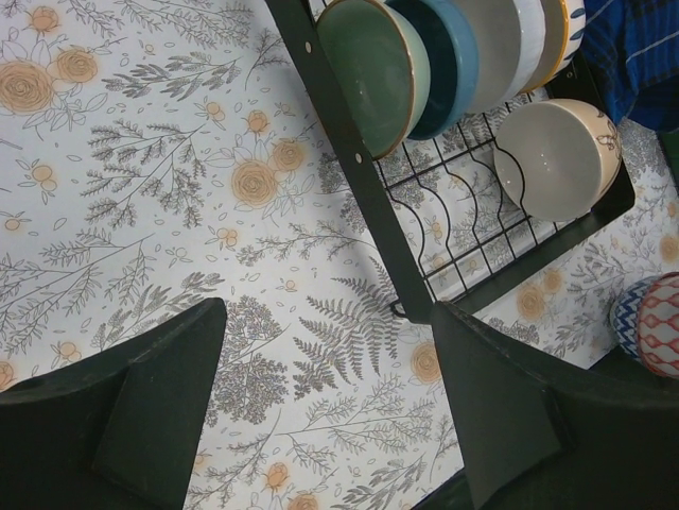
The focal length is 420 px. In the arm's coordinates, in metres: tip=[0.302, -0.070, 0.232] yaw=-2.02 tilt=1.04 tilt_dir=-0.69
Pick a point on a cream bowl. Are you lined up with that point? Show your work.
Cream bowl: pixel (564, 143)
Spot straight below the gripper: (236, 309)
Offset right in the image ≈ 0.268 m
Offset up in the image ≈ 0.146 m
Image right, in the arm's axes = (cos(yaw), sin(yaw)) = (cos(-2.02), sin(-2.02)) = (-0.434, -0.901)
Image up, in the arm's axes = (-sin(yaw), cos(yaw)) = (0.901, -0.434)
Move = offset right × image right + offset up × image up = 0.268 × (-0.434, -0.901) + 0.146 × (0.901, -0.434) = (0.015, -0.305) m
Goal = tip + move = (0.302, -0.070) + (0.015, -0.305) = (0.317, -0.375) m
Length of the move = √(0.015² + (-0.305)²) = 0.305 m
Lined up (within 0.02 m)? 0.305 ≥ 0.02, so no
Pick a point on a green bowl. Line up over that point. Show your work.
Green bowl: pixel (376, 53)
Spot straight below the gripper: (236, 309)
Offset right in the image ≈ 0.084 m
Offset up in the image ≈ 0.190 m
Image right, in the arm's axes = (cos(yaw), sin(yaw)) = (cos(-2.02), sin(-2.02)) = (-0.434, -0.901)
Image up, in the arm's axes = (-sin(yaw), cos(yaw)) = (0.901, -0.434)
Move = offset right × image right + offset up × image up = 0.084 × (-0.434, -0.901) + 0.190 × (0.901, -0.434) = (0.135, -0.158) m
Goal = tip + move = (0.302, -0.070) + (0.135, -0.158) = (0.437, -0.228) m
Length of the move = √(0.135² + (-0.158)²) = 0.208 m
Lined up before the move (within 0.02 m)? 0.208 ≥ 0.02, so no
